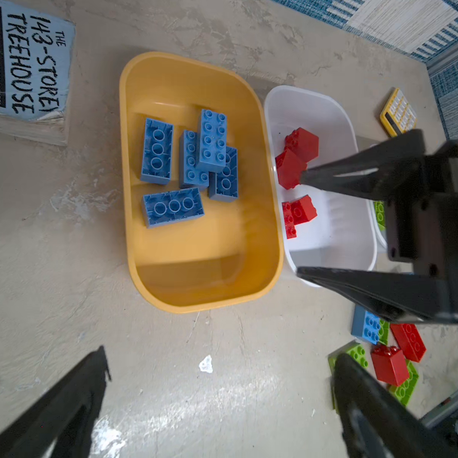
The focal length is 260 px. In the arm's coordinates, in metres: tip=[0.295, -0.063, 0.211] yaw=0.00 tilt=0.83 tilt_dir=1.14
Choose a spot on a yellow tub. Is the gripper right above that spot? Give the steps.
Yellow tub: at (206, 286)
Where the gripper would land: (139, 324)
Error right in the picture: about 0.071 m
Error up in the picture: about 0.037 m
Picture right, in the arm's axes = (cos(yaw), sin(yaw)) = (cos(0.00), sin(0.00)) = (1.000, 0.000)
Picture up, in the arm's axes = (-sin(yaw), cos(yaw)) = (0.000, 1.000)
Move = error right * picture right + error up * picture up = 0.071 * (1.000, 0.000) + 0.037 * (0.000, 1.000) = (0.071, 0.037) m
Target = tip + move = (0.295, -0.063) + (0.071, 0.037) = (0.366, -0.026) m
Length of the move = sqrt(0.071^2 + 0.037^2) = 0.080 m
Lined up (within 0.02 m)? 0.080 >= 0.02, so no
